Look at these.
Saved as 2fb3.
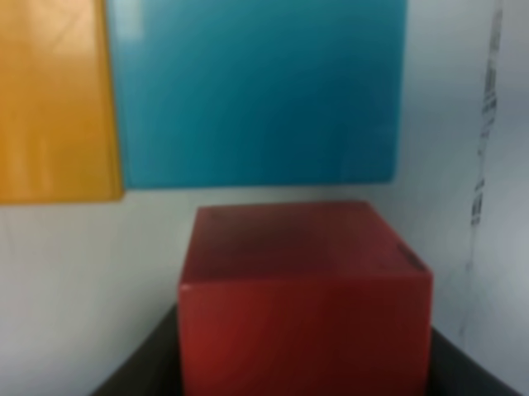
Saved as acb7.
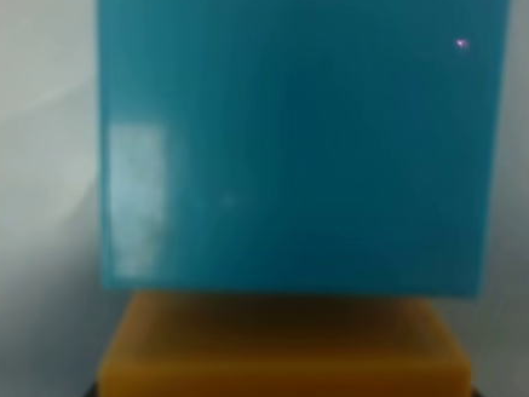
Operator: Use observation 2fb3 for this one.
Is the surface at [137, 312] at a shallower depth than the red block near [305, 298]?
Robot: Nope.
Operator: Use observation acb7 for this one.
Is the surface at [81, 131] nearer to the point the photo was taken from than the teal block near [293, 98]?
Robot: Nope.
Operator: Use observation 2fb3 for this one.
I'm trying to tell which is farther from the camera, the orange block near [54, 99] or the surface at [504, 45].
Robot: surface at [504, 45]
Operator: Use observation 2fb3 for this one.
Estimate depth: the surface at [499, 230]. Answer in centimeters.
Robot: 13.3
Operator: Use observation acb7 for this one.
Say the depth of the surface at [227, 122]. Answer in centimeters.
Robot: 8.2
